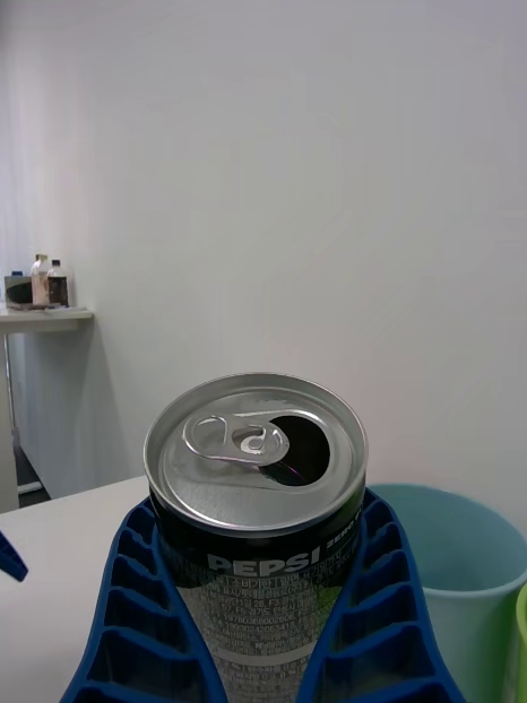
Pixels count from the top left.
**Question:** the depth at the spot at pixel <58, 618>? Use inches. Number only.
**Answer:** 21.3

**Question:** Which is closer: the spot at pixel <11, 34>, the spot at pixel <117, 104>?
**Answer:** spot at pixel <117, 104>

**Question:** Q: distance between the spot at pixel <18, 110> and the spot at pixel <54, 515>? Use inches. Number only.
**Answer:** 77.0

**Question:** Along the viewing direction, how far away is the spot at pixel <144, 114>? Use inches. Number only.
**Answer:** 41.5

**Question:** Tell me how far into the scene the spot at pixel <54, 515> sits, measured from the camera. Use inches. Number only.
**Answer:** 30.9

**Question:** Distance, the spot at pixel <144, 114> to the spot at pixel <117, 104>? Use inches. Number only.
**Answer:** 7.1

